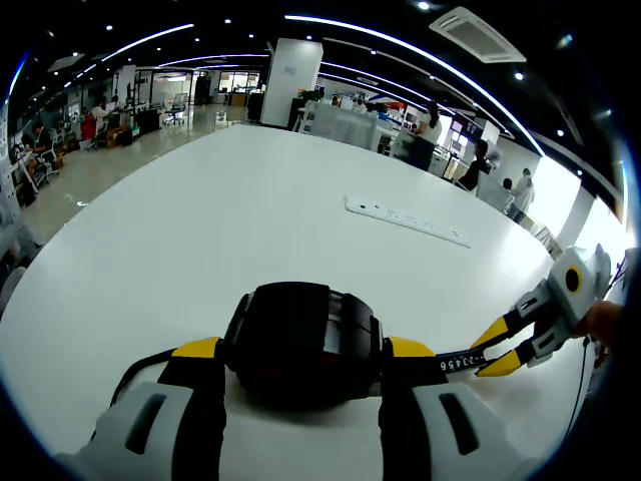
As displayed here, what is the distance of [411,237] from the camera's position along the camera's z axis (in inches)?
12.84

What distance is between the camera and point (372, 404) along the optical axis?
0.404 feet

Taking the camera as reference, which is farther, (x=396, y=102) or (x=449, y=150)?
(x=396, y=102)

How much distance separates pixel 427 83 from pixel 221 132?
21.152 ft

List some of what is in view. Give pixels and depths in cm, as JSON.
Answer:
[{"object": "black case", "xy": [301, 336], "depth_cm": 7.5}]

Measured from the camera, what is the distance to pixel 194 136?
289.8cm

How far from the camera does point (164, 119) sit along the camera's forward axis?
352.2cm

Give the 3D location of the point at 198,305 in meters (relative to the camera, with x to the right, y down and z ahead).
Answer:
(-0.097, 0.053, 0.160)

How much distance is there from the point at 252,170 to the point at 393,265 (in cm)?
31.2

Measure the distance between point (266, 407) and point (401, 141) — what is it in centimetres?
320.7

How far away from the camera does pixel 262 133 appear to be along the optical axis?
69.0cm

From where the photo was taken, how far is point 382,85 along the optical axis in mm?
4796

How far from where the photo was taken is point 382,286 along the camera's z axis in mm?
225

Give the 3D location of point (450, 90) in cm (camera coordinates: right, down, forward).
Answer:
(361.5, -399.1, 350.8)

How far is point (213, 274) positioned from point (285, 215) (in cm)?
13.7

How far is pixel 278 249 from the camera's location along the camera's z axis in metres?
0.237

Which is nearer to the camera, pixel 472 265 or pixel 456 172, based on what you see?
pixel 472 265

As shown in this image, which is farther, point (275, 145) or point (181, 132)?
point (181, 132)
